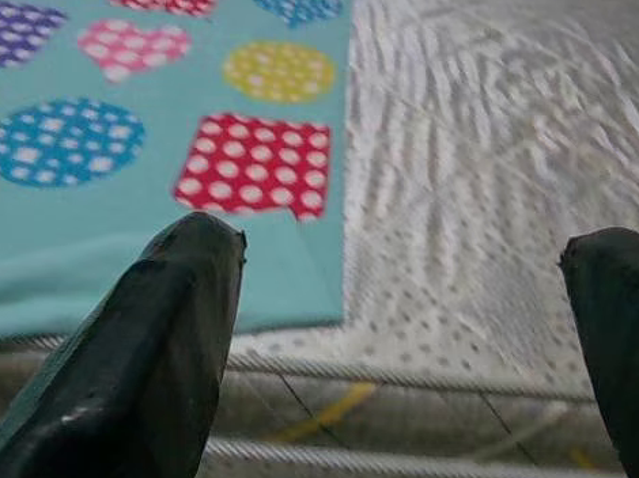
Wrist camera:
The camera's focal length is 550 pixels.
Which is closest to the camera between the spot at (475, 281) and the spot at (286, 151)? spot at (475, 281)
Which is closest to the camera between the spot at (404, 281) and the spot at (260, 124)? spot at (404, 281)
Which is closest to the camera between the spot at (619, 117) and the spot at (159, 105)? spot at (159, 105)
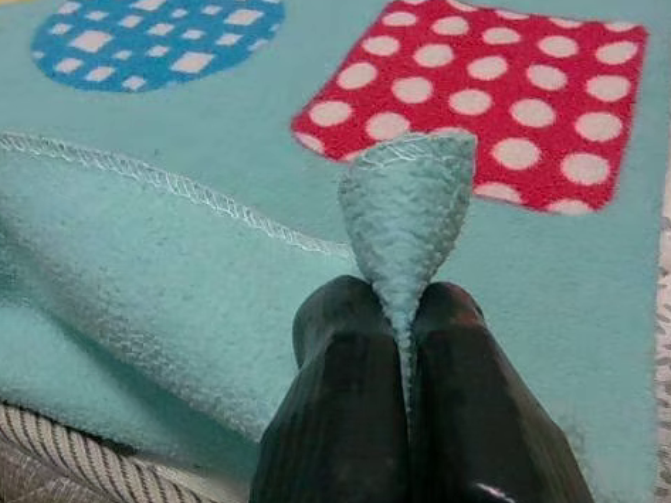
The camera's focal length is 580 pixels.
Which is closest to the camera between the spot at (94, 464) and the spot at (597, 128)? spot at (94, 464)
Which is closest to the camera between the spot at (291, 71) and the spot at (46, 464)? spot at (46, 464)
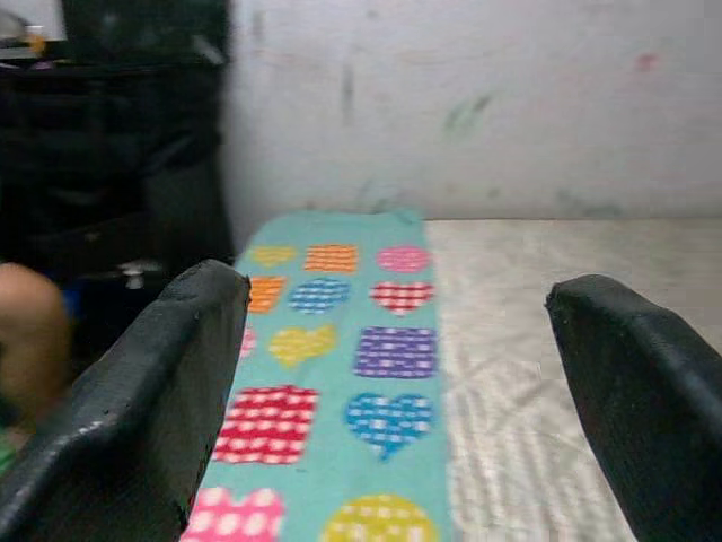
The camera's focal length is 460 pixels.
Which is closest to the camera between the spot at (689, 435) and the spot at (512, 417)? spot at (689, 435)
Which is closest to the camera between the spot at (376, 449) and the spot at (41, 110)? spot at (376, 449)
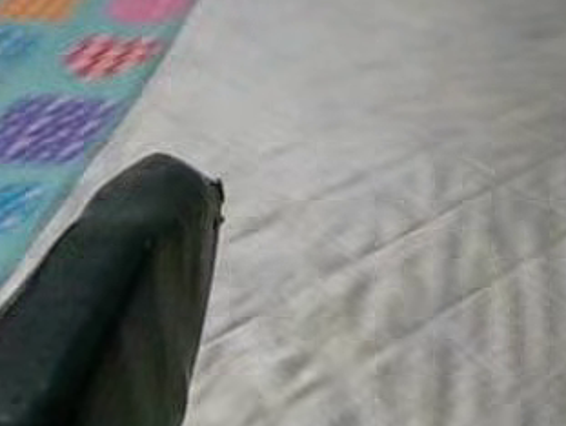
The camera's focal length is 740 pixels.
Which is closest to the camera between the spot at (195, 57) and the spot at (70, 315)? spot at (70, 315)
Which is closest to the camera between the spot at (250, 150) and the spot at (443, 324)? spot at (443, 324)
